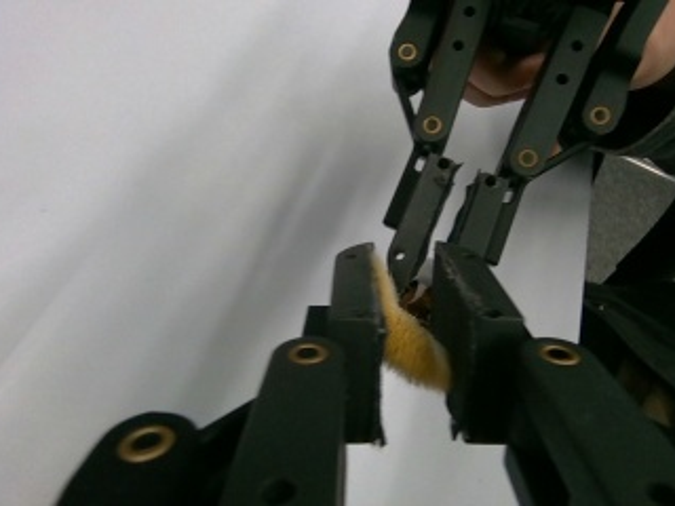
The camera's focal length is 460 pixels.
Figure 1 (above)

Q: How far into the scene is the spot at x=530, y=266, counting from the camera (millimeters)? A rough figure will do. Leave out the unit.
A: 280
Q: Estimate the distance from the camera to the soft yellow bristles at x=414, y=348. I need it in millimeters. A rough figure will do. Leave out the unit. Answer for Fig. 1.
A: 86
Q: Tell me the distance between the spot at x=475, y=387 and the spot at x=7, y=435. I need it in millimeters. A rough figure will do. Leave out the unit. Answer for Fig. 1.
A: 207
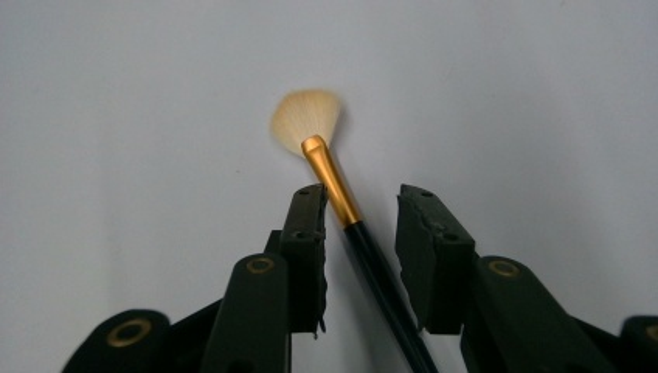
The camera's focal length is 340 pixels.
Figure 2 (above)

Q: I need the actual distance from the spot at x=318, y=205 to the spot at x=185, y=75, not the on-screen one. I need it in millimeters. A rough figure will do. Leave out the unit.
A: 98
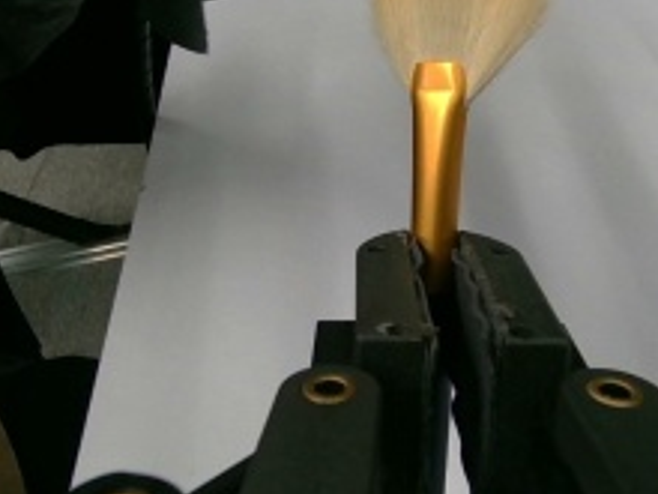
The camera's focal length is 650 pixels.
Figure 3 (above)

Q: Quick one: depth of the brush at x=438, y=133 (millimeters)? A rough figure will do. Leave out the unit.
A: 84
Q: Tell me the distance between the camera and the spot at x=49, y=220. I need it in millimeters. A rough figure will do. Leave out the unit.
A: 1307
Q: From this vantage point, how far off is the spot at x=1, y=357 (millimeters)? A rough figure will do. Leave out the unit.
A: 423
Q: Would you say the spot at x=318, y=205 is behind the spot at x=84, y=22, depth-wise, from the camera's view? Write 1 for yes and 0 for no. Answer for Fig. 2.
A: 0
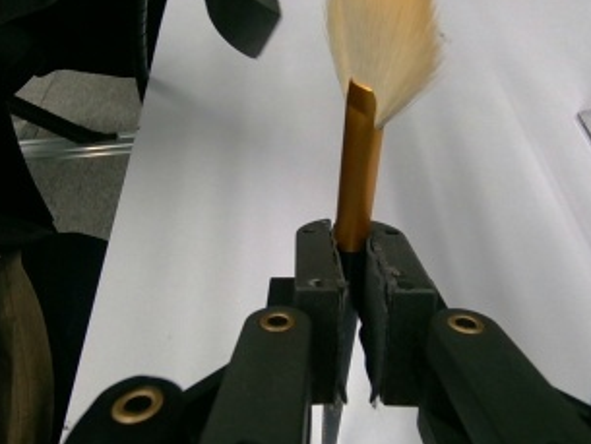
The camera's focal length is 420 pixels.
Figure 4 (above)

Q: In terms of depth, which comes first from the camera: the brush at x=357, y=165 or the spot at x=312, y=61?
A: brush at x=357, y=165
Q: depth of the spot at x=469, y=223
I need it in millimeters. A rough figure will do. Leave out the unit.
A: 236
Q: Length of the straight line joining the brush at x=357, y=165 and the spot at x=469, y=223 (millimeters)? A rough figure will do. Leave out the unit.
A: 174
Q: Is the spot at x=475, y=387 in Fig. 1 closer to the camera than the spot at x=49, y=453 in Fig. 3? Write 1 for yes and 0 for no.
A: 1
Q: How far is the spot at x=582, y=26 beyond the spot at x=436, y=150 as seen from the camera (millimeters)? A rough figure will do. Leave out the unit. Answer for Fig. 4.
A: 65
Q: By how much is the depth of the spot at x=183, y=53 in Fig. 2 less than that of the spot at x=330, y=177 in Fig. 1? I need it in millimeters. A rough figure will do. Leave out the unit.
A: 135
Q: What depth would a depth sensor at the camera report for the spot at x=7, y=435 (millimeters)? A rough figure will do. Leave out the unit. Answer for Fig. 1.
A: 197
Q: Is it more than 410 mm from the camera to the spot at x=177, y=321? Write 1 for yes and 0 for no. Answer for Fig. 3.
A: 0
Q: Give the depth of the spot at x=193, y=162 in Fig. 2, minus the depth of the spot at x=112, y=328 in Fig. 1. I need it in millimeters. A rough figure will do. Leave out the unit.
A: -89
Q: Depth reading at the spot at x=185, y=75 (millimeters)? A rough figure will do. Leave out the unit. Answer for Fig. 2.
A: 144
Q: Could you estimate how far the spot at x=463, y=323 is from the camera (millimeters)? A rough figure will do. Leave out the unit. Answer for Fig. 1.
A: 80
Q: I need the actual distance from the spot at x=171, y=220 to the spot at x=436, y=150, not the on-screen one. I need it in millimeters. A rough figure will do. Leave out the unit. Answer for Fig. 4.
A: 174
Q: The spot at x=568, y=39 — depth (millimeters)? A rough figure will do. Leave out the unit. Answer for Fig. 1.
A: 120
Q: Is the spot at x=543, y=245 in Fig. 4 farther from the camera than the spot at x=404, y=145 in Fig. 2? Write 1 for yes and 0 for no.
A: 1
